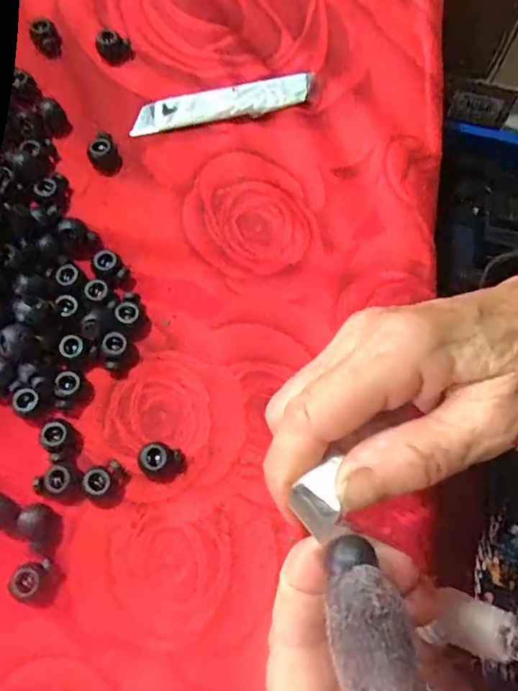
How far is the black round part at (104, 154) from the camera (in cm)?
29.1
